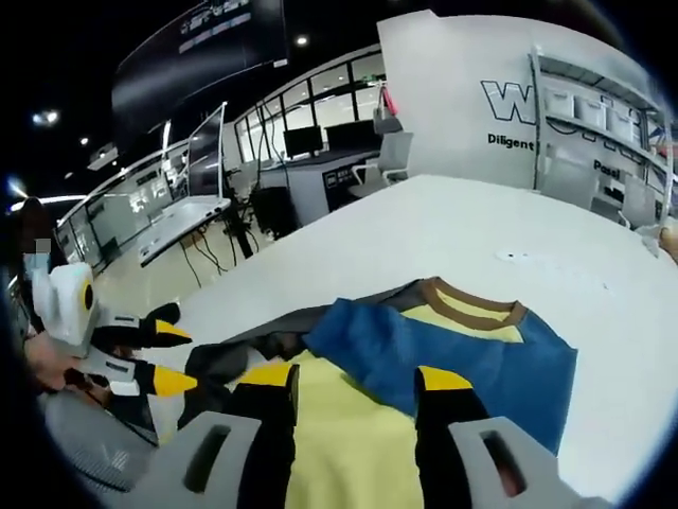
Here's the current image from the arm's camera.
Q: Depth estimate for the surface at (486,176), please.
a: 0.93 metres
b: 2.02 metres
c: 1.37 metres
A: b
Q: Any idea how far the surface at (190,260) is from the surface at (407,275)?
a: 6.12 metres
b: 3.21 metres
c: 11.66 metres
d: 1.68 metres
A: b
Q: Quick one: depth of the surface at (435,156)?
a: 2.28 metres
b: 4.51 metres
c: 8.93 metres
d: 1.15 metres
A: a
